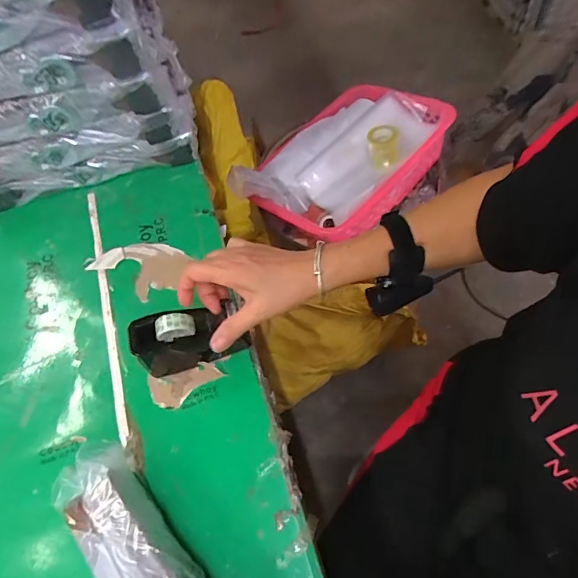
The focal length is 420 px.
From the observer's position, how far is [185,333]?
1.471 ft

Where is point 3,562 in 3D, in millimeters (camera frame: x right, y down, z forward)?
(-267, 261, 418)

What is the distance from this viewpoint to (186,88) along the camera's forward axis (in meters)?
0.635

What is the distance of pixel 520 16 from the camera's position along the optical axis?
1272mm

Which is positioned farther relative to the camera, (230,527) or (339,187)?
(339,187)

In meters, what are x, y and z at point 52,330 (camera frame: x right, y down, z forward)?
(-0.280, 0.052, 0.542)

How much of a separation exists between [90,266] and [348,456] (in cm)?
72.3

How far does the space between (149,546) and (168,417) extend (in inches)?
5.39

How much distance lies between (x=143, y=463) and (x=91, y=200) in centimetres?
36.7

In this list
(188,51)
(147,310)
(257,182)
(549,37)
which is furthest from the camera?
(188,51)

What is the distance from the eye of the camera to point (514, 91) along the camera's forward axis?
0.900 meters

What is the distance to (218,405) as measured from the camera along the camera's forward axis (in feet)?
1.522

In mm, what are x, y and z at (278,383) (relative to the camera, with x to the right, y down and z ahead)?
(-18, 217, 951)

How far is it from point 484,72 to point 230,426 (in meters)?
1.454

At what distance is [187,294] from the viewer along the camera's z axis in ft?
1.448

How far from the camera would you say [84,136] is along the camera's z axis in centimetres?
57.0

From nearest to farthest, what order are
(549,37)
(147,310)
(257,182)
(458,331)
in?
(147,310), (257,182), (549,37), (458,331)

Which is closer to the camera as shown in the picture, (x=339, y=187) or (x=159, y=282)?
(x=159, y=282)

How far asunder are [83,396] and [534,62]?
100.2 centimetres

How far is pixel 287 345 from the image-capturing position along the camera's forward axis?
0.889m

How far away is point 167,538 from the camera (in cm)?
37.4

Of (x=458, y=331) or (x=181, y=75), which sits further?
(x=458, y=331)

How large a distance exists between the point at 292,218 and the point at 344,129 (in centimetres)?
20.9
